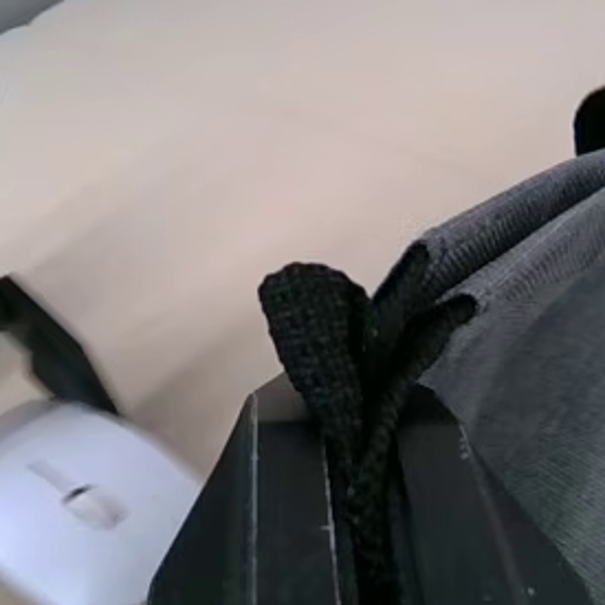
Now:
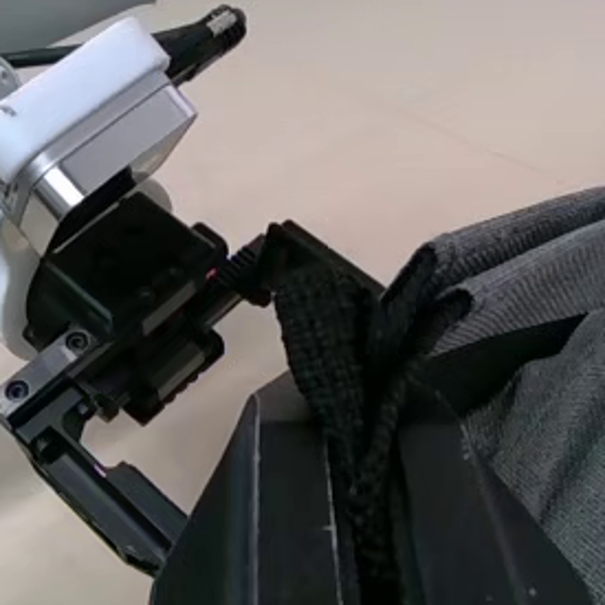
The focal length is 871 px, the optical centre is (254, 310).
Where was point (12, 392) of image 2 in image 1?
moved
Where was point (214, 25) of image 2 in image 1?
moved
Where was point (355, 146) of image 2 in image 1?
[241, 147]
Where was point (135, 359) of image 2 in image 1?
moved
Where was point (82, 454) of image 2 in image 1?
moved
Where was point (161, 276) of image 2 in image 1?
moved
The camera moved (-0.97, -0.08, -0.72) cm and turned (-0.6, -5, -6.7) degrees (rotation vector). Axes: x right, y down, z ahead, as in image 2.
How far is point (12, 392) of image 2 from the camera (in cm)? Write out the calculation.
Match in image 1: it moved, so can't triangulate
Estimated depth: about 20.6 cm
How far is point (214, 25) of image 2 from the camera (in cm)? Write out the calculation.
Match in image 1: it moved, so can't triangulate
Estimated depth: about 19.4 cm
